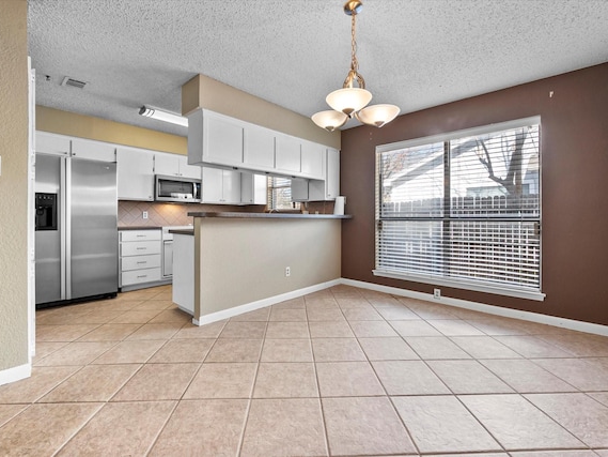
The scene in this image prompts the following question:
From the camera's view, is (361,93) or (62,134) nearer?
(361,93)

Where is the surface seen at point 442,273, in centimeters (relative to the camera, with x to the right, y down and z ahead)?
(171, 55, 363)

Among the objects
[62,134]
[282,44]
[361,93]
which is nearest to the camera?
[361,93]

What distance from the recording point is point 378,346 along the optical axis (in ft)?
7.81

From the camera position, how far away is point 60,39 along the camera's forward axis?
2.33 metres

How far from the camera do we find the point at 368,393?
5.66 feet

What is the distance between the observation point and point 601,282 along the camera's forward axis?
2.66 meters

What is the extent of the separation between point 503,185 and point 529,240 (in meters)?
0.62

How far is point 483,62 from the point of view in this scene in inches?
105

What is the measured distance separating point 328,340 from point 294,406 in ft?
3.01

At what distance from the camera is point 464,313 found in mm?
3258

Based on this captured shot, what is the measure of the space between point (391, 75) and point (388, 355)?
2.59 meters

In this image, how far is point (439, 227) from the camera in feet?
12.0

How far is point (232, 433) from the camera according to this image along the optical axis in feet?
4.55

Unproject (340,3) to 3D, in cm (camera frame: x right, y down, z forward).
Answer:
(24, -149, 194)

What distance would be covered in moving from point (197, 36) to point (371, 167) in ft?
9.07

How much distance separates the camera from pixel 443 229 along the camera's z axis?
362 centimetres

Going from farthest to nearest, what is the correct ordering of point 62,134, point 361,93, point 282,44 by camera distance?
point 62,134, point 282,44, point 361,93

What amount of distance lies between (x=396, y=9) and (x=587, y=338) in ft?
10.1

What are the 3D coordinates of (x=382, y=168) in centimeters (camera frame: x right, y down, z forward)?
(111, -85, 419)

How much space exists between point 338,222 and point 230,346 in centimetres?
272

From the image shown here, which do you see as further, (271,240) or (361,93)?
(271,240)

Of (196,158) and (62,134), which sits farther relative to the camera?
(62,134)
